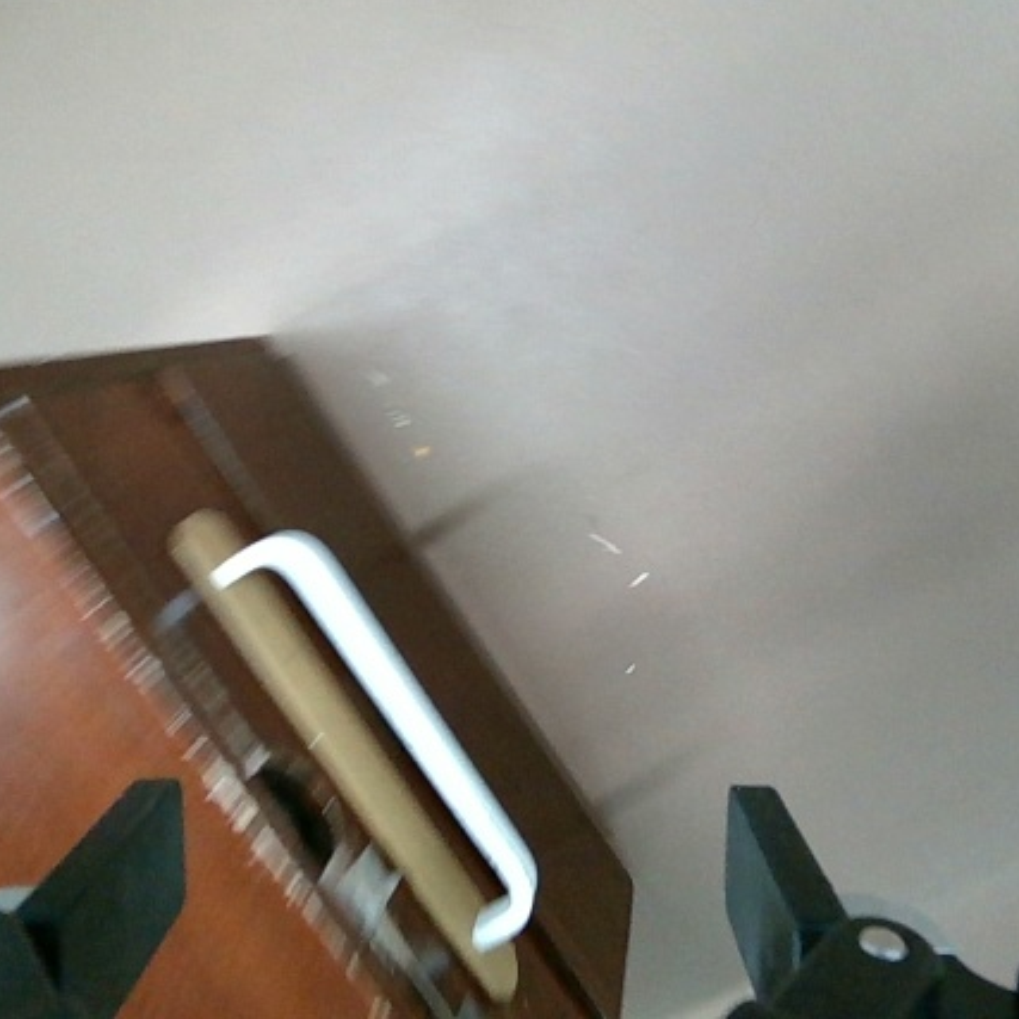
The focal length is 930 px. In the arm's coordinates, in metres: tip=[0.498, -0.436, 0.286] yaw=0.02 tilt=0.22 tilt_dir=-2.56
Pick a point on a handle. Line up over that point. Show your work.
Handle: at (402, 688)
Going straight down, the gripper lands at: (607, 462)
Gap right in the image ≈ -0.055 m
Gap up in the image ≈ -0.046 m
Image right, in the arm's axes = (cos(yaw), sin(yaw)) = (cos(0.02), sin(0.02)) = (1.000, 0.020)
Image up, in the arm's axes = (-sin(yaw), cos(yaw)) = (-0.020, 1.000)
Move = gap right × image right + gap up × image up = -0.055 × (1.000, 0.020) + (-0.046) × (-0.020, 1.000) = (-0.054, -0.047) m
Target = tip + move = (0.498, -0.436) + (-0.054, -0.047) = (0.444, -0.483) m
Length of the move = √((-0.054)² + (-0.047)²) = 0.072 m
Lined up to begin with (within 0.02 m)? 0.072 ≥ 0.02, so no
